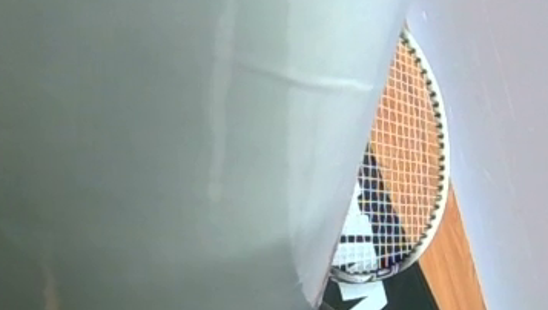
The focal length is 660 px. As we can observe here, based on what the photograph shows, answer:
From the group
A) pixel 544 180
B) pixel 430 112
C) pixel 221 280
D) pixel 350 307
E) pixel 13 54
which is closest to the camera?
pixel 13 54

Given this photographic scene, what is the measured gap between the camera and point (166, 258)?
0.069m

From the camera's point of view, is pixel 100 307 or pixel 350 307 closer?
pixel 100 307

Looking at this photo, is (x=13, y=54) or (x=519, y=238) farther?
(x=519, y=238)

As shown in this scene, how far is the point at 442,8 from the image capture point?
1.990 feet

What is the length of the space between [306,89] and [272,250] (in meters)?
0.021

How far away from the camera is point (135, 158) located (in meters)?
0.060

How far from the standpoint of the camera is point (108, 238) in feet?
0.214

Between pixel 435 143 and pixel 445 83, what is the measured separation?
0.077m

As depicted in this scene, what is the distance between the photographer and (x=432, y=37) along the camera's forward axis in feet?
2.029

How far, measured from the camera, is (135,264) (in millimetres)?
68

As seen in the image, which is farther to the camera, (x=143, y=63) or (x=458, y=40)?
(x=458, y=40)

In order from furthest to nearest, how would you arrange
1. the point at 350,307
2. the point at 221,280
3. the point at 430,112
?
1. the point at 430,112
2. the point at 350,307
3. the point at 221,280

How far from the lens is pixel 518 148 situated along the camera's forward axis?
61.3cm

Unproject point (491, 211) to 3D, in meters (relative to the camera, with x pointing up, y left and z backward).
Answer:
(-0.052, -0.190, -0.641)

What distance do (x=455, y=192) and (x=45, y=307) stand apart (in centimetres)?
60.5

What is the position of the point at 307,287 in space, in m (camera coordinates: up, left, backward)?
(-0.018, -0.004, -0.089)

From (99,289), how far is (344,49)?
3.5 centimetres

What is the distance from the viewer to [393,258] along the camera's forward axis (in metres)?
0.498

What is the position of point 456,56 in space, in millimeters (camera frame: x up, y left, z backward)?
(82, -149, -613)

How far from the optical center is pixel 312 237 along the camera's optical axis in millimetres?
81
